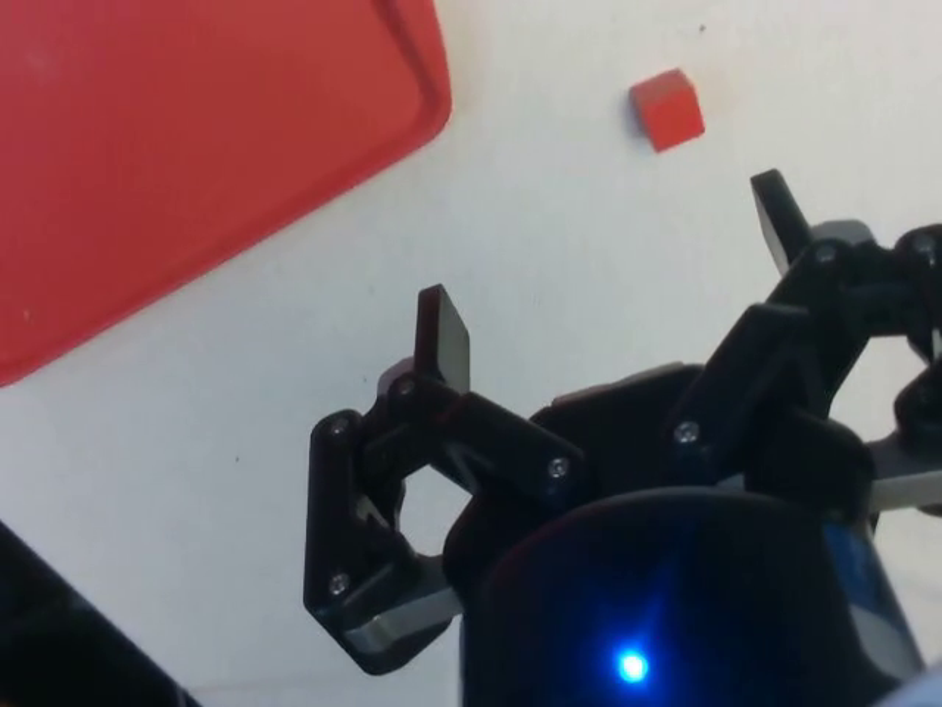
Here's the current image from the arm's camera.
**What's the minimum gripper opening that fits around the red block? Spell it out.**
three centimetres

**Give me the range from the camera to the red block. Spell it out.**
forty-eight centimetres

